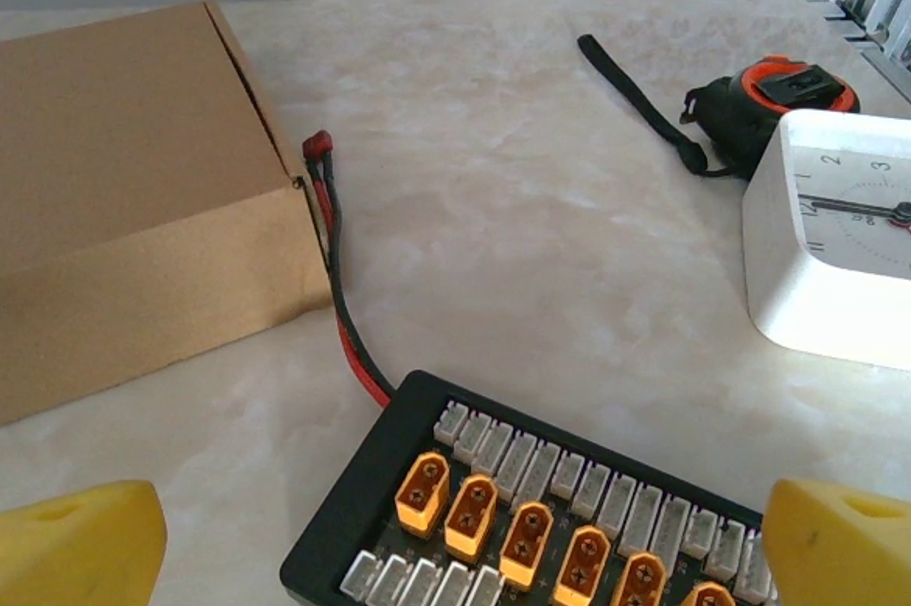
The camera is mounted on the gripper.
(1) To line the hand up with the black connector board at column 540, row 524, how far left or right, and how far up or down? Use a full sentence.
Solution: Before approaching the black connector board at column 540, row 524, the arm must first move 0.7 inches right and 1.6 inches down.
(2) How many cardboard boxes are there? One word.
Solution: One
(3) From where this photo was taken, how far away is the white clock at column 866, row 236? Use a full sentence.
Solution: The depth at the white clock at column 866, row 236 is 7.9 inches.
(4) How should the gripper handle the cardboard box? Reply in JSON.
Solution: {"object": "cardboard box", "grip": "gentle but firm", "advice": "Avoid crushing the sides, and keep clear of the nearby cable."}
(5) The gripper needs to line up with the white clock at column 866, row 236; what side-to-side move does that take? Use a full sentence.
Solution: The left/right gap between the gripper fingers and the white clock at column 866, row 236 measures 5.2 inches right.
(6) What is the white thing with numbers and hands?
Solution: An analog clock
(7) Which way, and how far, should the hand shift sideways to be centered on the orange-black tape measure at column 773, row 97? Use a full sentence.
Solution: The left/right displacement of the orange-black tape measure at column 773, row 97 relative to the tool tip is 5.0 inches right.
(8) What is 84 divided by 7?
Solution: 84 divided by 7 is 12.
